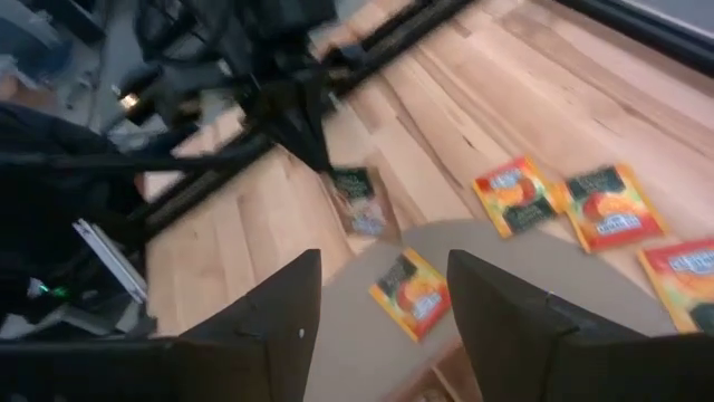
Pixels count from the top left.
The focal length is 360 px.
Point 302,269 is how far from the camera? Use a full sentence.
Point 302,269 has a depth from the camera of 8.8 centimetres.
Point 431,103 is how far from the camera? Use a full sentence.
Point 431,103 has a depth from the camera of 48.0 centimetres.
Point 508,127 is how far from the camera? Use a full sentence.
Point 508,127 has a depth from the camera of 41.0 centimetres.
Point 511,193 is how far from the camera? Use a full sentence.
Point 511,193 has a depth from the camera of 37.0 centimetres.
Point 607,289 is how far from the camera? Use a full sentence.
Point 607,289 has a depth from the camera of 29.7 centimetres.
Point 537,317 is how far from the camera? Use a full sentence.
Point 537,317 has a depth from the camera of 6.5 centimetres.
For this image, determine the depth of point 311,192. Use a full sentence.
The picture puts point 311,192 at a depth of 50.5 centimetres.
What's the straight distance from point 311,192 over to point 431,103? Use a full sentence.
From point 311,192 to point 431,103 it is 20.1 centimetres.
